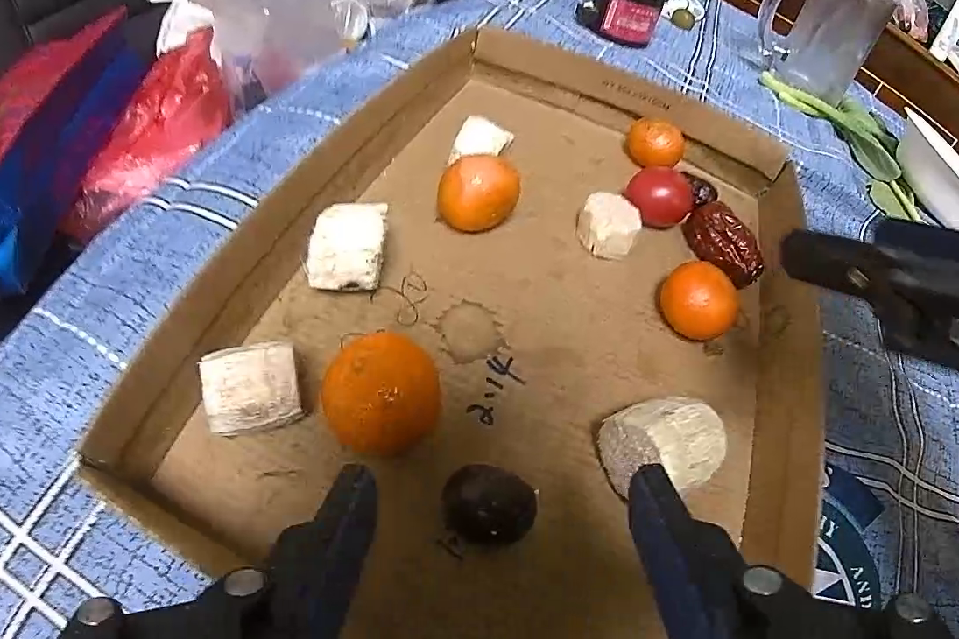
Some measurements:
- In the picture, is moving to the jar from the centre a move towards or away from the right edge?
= towards
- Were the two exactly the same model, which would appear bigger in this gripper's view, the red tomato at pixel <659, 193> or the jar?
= the red tomato
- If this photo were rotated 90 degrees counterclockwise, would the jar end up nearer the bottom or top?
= top
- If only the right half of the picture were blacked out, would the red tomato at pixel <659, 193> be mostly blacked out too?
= yes
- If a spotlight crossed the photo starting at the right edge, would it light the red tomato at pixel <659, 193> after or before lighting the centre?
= before
